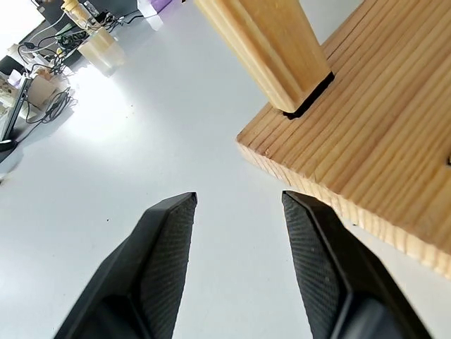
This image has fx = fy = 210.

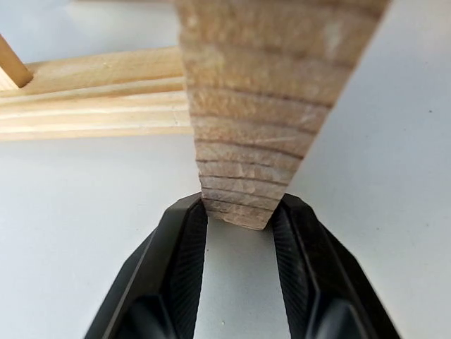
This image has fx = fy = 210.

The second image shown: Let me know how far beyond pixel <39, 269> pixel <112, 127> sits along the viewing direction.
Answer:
2.3 cm
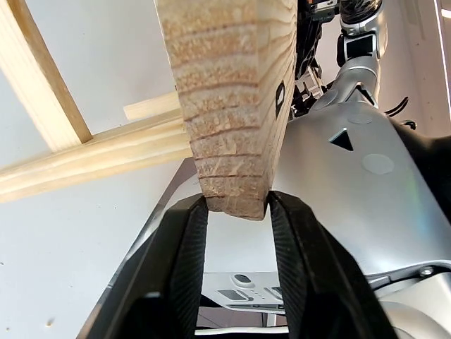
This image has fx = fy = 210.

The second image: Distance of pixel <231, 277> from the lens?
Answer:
8.8 cm
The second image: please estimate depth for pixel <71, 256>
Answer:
9.9 cm
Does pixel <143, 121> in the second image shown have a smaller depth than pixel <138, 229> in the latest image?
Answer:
Yes
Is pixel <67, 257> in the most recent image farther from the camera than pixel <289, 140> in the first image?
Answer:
Yes
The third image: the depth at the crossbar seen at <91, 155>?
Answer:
12.3 cm
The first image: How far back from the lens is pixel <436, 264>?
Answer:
9.3 cm
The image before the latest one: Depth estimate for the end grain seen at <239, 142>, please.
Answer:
5.6 cm
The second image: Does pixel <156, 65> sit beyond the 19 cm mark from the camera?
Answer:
No
